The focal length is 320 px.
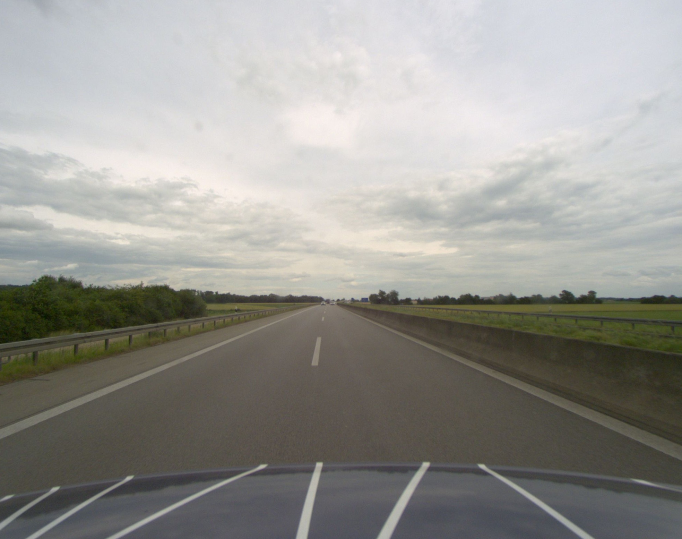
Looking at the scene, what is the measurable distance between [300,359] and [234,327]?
1324cm

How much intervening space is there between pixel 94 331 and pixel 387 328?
35290mm

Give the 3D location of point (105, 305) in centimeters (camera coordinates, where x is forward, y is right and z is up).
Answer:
(3648, -2892, -438)

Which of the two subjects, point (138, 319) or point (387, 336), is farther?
point (138, 319)

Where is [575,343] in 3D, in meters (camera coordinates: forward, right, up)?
(6.12, 4.37, -1.41)

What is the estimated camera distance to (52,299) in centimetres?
2878

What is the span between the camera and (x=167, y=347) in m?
11.7

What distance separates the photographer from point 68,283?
58.1 meters

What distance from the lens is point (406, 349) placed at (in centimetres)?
1035

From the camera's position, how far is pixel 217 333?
16641 millimetres

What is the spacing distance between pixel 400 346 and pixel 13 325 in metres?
32.2

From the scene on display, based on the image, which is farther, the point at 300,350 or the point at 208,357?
the point at 300,350

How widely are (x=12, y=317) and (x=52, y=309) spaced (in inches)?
176

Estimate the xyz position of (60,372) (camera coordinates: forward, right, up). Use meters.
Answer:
(7.17, -6.99, -2.54)

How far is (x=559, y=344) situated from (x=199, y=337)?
1422 cm

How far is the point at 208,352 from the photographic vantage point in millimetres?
10252

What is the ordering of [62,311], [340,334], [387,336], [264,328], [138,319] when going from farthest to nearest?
[138,319], [62,311], [264,328], [340,334], [387,336]

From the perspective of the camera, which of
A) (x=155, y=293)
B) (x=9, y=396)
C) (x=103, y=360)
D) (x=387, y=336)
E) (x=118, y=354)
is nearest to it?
(x=9, y=396)

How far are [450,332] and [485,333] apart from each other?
7.02ft

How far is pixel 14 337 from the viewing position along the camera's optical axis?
2410 centimetres

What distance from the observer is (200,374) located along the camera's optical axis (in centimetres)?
702

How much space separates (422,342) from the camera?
1173 cm

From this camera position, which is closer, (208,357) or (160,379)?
(160,379)
